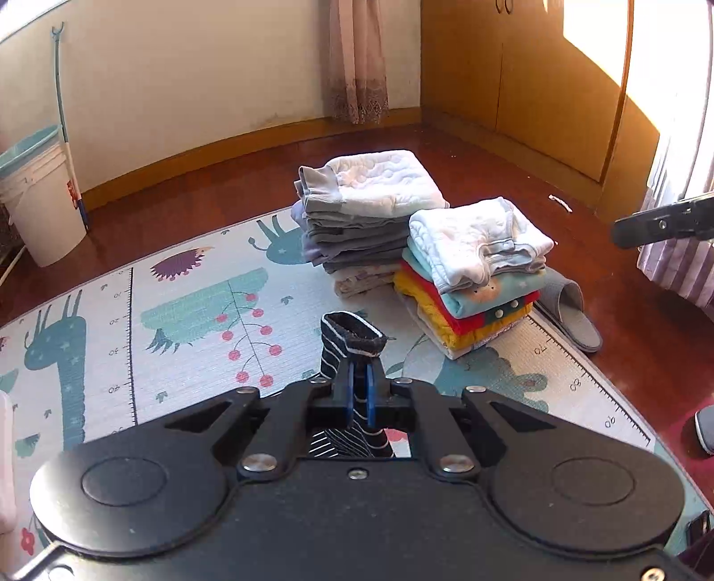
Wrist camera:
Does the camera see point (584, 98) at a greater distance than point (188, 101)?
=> Nope
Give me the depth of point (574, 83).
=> Approximately 31.9 in
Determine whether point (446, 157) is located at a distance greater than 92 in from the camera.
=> Nope
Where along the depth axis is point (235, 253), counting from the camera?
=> Approximately 31.5 in
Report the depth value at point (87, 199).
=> Approximately 42.8 in
